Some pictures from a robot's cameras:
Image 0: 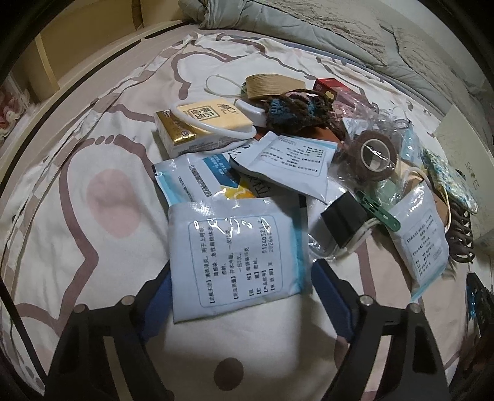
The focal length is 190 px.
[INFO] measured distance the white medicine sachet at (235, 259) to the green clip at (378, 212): 4.8 in.
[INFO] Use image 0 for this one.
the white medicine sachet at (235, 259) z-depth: 4.0 in.
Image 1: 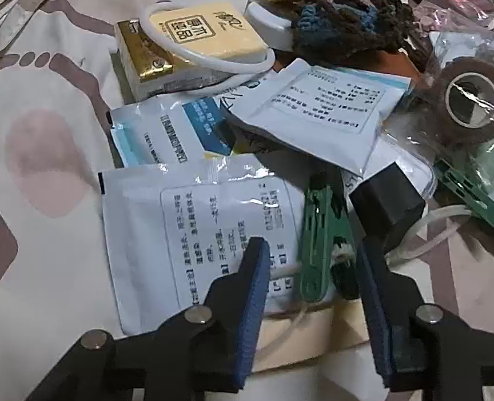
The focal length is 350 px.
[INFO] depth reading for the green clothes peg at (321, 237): 4.9 in.
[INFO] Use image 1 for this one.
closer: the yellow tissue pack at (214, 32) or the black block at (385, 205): The black block.
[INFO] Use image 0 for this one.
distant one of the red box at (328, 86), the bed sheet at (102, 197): The red box.
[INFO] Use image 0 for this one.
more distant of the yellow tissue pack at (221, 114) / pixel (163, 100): Pixel (163, 100).
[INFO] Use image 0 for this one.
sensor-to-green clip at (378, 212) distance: 5.1 in.
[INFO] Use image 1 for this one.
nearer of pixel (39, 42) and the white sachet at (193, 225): The white sachet at (193, 225).
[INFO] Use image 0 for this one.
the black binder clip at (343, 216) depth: 4.0 in.
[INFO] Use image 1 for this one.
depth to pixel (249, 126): 5.8 in.
